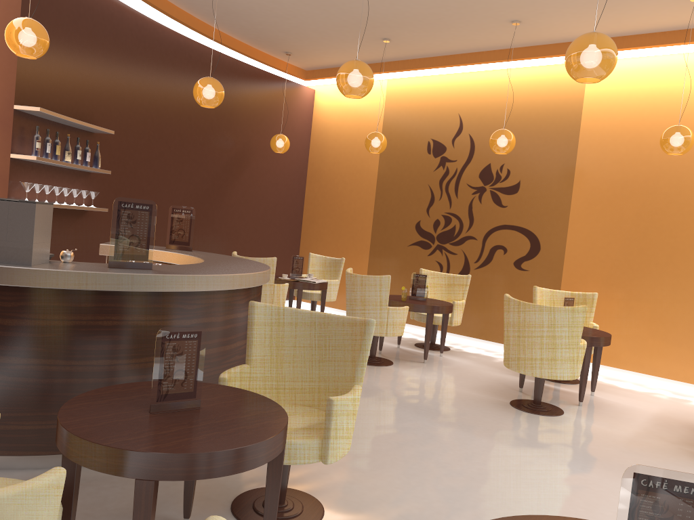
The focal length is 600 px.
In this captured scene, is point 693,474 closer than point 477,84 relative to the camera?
Yes

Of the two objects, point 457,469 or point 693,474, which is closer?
point 693,474

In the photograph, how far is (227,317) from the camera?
393 cm

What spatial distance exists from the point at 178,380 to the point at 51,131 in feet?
15.5

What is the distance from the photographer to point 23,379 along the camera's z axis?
10.4 ft

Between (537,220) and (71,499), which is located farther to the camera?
(537,220)

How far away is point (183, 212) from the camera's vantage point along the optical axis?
563 centimetres

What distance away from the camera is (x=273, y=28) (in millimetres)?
7958

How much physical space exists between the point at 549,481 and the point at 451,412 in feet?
4.42

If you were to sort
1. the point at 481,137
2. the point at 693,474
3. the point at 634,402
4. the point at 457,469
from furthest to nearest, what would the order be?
the point at 481,137 > the point at 634,402 > the point at 457,469 > the point at 693,474

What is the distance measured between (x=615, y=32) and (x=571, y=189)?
191 centimetres

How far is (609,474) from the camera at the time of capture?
405 centimetres

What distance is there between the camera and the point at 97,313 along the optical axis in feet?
10.8

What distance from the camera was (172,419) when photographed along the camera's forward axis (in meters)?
2.28

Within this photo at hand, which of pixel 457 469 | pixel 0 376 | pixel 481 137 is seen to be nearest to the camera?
pixel 0 376

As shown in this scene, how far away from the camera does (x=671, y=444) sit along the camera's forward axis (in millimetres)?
4838

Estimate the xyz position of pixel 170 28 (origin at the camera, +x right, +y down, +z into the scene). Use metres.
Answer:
(-2.35, -3.09, 8.01)

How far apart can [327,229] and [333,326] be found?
697 centimetres

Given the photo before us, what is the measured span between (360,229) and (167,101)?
11.7ft

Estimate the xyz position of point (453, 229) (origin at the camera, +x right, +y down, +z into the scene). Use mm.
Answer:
(1553, -439, 8743)

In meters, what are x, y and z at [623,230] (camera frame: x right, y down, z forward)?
(3.36, -0.36, 7.32)

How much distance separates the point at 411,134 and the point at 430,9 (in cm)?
264

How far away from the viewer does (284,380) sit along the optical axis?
3.35 m
